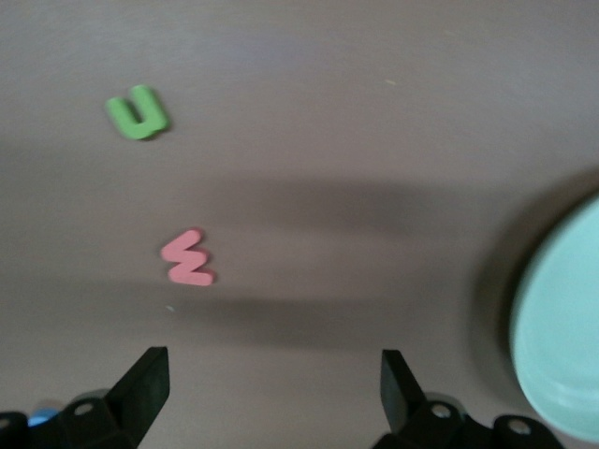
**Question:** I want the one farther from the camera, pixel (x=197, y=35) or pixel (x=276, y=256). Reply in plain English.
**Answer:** Looks like pixel (x=276, y=256).

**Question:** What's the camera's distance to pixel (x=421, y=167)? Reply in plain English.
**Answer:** 21.6 cm from the camera.

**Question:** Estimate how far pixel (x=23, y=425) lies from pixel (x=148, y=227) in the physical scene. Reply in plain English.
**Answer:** Roughly 12.5 cm.

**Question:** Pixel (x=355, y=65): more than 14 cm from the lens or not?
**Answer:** yes

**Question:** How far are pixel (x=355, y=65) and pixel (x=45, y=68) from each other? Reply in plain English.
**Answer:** I'd say 16.3 cm.

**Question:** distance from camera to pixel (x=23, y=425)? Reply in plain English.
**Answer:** About 10.3 cm.

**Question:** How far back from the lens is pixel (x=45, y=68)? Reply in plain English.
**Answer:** Approximately 18.7 cm.

